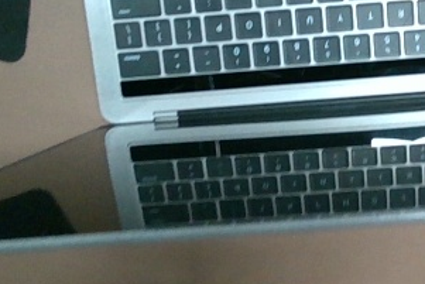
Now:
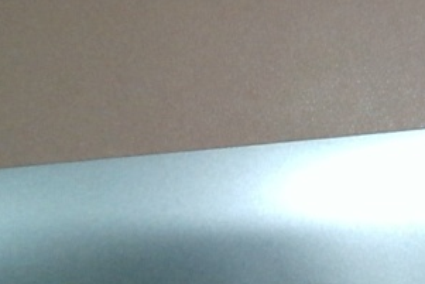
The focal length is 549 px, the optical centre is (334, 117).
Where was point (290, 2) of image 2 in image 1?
out of view
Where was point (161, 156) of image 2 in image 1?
out of view
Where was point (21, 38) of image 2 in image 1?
out of view
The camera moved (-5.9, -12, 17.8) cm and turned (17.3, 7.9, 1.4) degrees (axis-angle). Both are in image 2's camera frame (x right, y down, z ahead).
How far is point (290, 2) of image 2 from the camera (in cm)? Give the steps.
In image 1: out of view, so can't triangulate
Depth ≈ 19.1 cm
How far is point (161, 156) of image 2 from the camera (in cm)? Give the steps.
In image 1: out of view, so can't triangulate
Depth ≈ 17.3 cm
